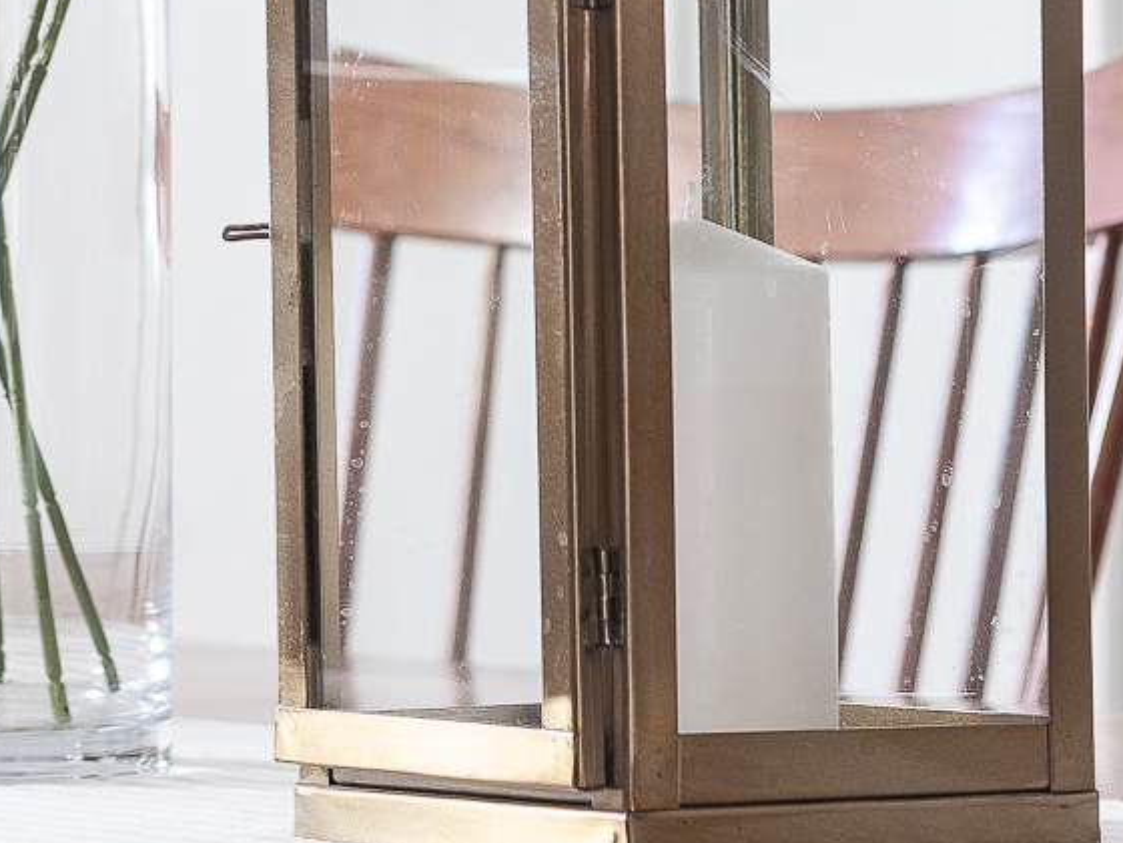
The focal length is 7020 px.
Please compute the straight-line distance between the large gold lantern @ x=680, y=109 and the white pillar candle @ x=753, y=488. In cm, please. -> 9.7 centimeters
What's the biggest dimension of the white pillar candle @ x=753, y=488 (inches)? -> 4.9 inches
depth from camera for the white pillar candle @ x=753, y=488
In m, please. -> 1.755 meters
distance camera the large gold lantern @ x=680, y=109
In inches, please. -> 69.9 inches
